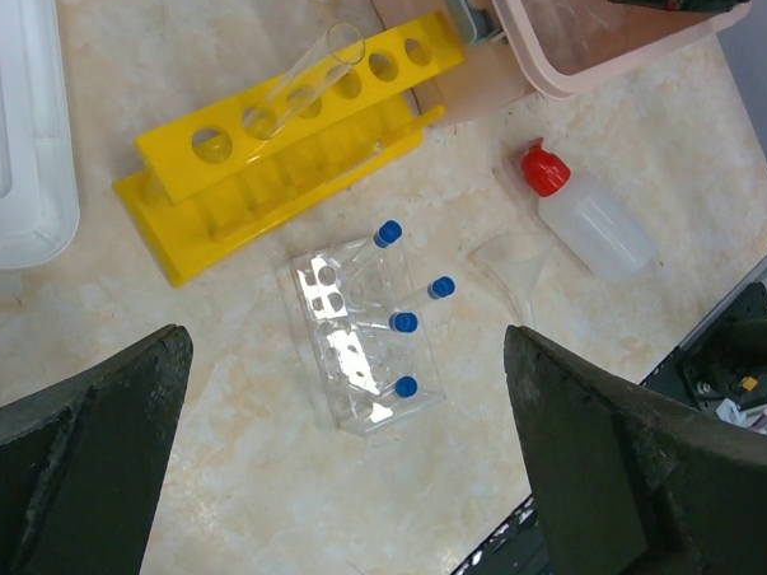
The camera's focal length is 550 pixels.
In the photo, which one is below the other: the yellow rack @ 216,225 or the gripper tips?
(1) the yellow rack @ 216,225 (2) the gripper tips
(2)
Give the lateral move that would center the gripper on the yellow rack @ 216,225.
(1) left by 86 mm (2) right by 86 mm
(1)
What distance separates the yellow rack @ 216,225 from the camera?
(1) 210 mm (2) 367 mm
(2)
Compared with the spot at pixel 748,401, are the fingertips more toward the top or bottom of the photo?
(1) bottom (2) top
(2)
